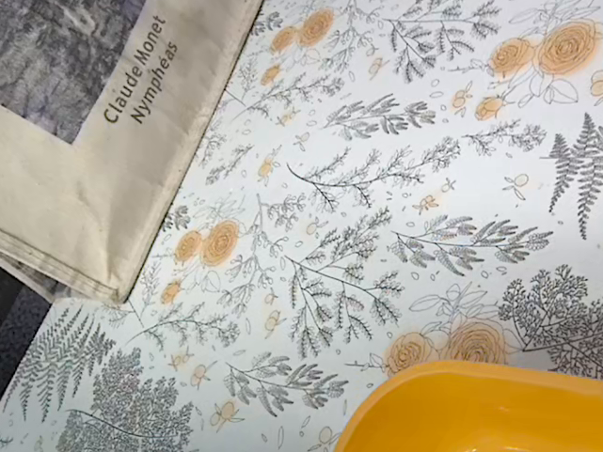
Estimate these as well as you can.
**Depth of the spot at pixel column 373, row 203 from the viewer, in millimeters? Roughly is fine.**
426 millimeters

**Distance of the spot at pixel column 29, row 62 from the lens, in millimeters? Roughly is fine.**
566 millimeters

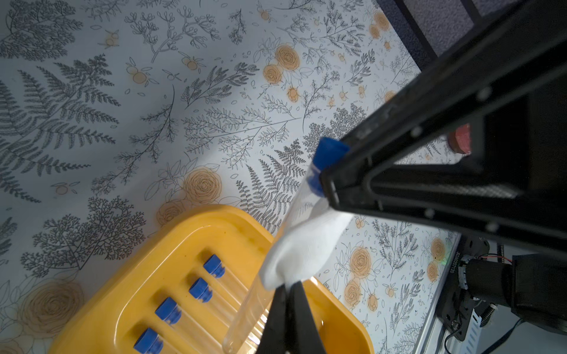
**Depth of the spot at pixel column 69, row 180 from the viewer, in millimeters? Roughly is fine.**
180 millimeters

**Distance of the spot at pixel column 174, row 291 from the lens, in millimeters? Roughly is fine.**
192 millimeters

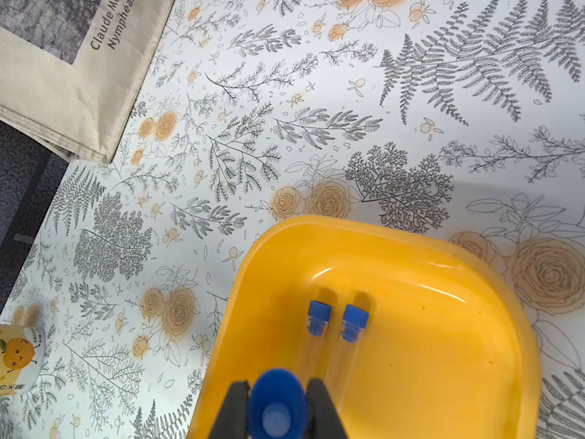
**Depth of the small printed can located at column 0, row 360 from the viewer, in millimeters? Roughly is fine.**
408 millimeters

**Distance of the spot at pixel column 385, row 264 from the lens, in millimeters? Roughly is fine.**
250 millimeters

